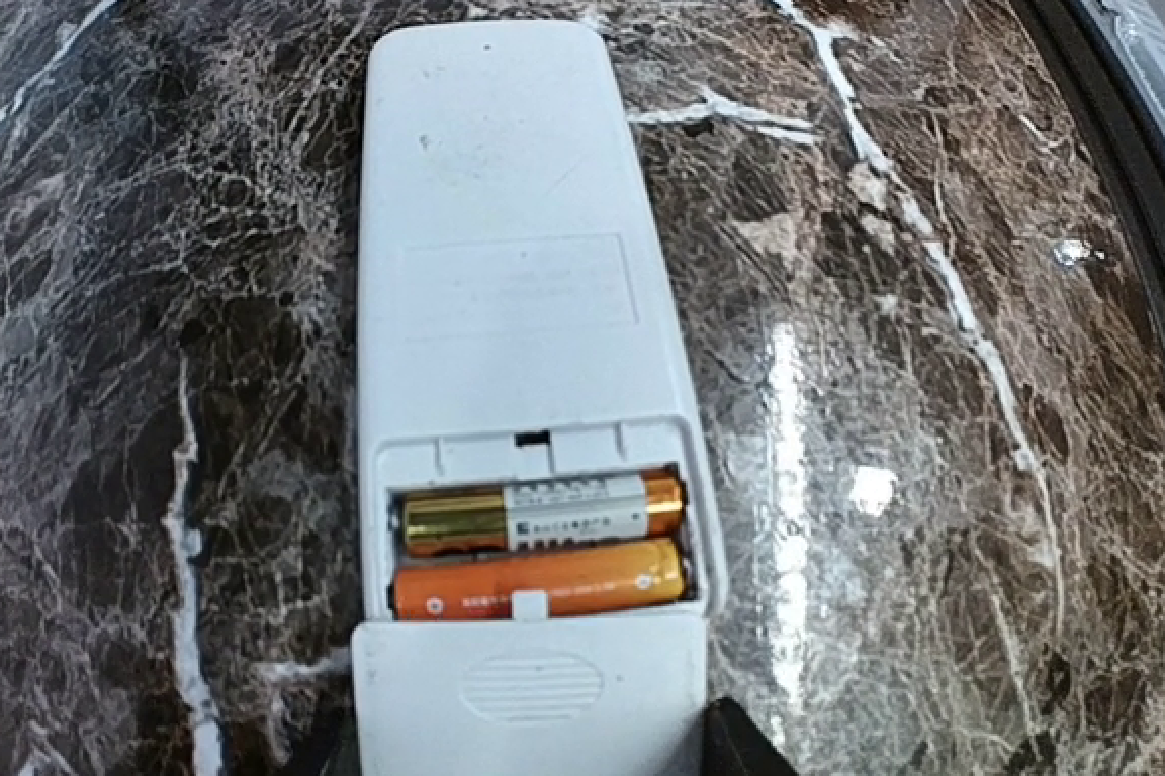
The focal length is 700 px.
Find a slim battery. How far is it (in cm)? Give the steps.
Location: (628, 574)
Edges: (395, 602), (683, 570)
Size in the image = sqrt((683 - 395)^2 + (602 - 570)^2) = 290 px
Physical size: about 4.3 cm
Distance = focal length * physical size / size in the image = 700 * 4.3 / 290 = 10.4 cm
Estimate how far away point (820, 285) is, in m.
0.137
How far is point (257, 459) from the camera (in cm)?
11.8
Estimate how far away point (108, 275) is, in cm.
13.4
